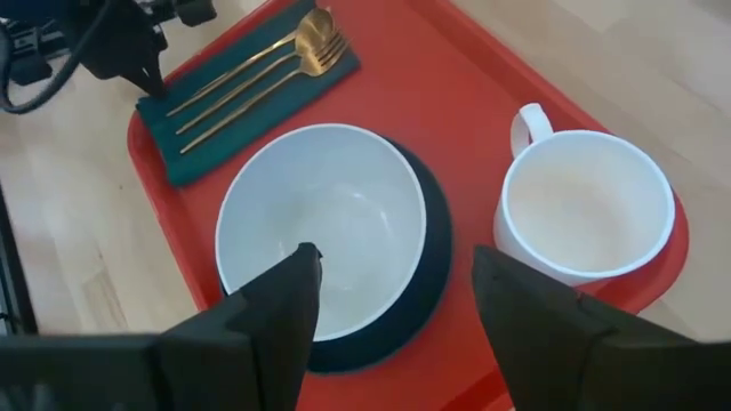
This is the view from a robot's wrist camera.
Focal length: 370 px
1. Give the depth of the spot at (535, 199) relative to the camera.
243 mm
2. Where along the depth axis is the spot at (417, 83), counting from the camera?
363 mm
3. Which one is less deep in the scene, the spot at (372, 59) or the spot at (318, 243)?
the spot at (318, 243)
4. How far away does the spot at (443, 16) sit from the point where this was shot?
363 mm
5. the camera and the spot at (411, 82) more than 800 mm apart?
no
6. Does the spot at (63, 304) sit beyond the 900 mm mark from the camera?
no
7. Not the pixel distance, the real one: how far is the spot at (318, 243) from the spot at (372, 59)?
206 mm
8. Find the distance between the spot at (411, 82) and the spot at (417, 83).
6 mm
